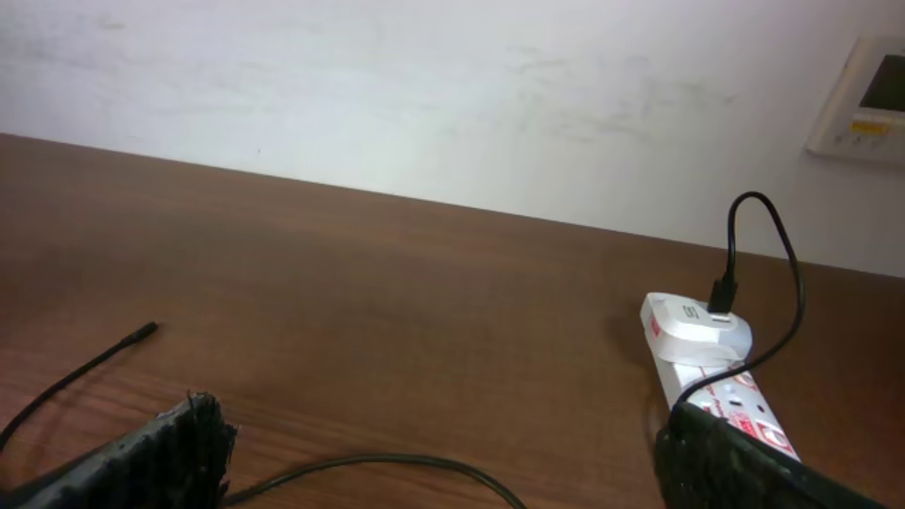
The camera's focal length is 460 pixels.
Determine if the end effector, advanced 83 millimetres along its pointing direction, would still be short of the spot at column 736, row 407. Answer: Yes.
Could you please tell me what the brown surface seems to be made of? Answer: Wood or wood-look laminate
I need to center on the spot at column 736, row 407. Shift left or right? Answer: right
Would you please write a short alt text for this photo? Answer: A white power strip with a plugged-in charger and black cables on a brown tabletop against a white wall.
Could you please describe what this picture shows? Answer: A brown surface against a white wall holds a white power strip with a charger and black cable plugged in, while another black cable end lies on the left, dark gripper fingers show at the bottom, and a white panel with a dark screen is on the wall at the right.
